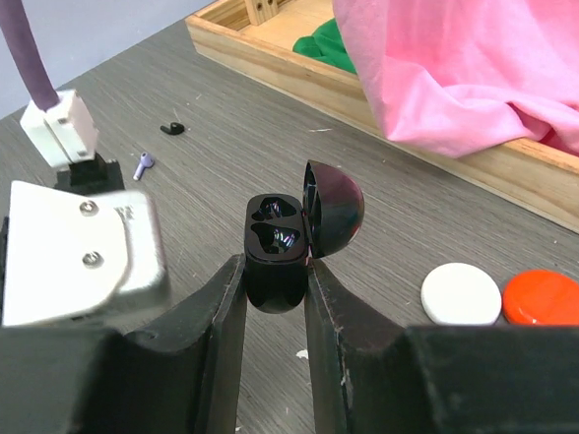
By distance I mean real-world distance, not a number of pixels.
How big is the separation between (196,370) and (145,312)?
70mm

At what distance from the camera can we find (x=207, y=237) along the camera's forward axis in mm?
346

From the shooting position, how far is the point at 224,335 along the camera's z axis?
90mm

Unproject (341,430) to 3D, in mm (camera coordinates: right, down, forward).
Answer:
(9, 37, 66)

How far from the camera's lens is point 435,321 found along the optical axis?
0.845 feet

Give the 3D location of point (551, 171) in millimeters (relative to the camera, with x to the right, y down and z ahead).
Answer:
(183, -32, 271)

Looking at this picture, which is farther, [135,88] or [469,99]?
[135,88]

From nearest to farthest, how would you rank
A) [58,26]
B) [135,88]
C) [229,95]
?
[229,95] < [135,88] < [58,26]

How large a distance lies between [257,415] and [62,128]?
0.205 meters

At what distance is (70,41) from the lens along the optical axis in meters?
0.623

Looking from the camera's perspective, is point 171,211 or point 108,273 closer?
point 108,273

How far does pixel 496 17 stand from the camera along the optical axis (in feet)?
1.041

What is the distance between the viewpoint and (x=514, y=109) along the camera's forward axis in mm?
288

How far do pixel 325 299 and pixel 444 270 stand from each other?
0.199 m

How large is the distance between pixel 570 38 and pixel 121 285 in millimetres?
386

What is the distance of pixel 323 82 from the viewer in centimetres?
39.9

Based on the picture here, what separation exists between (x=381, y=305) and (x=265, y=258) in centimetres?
18.4

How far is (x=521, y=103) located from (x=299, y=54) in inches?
9.04

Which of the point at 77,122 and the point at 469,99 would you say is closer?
the point at 77,122

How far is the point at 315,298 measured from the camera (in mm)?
102

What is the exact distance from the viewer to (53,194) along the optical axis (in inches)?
4.83

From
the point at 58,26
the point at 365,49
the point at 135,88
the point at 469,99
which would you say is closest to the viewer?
the point at 365,49

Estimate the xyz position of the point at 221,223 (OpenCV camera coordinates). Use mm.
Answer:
(-63, 6, 354)
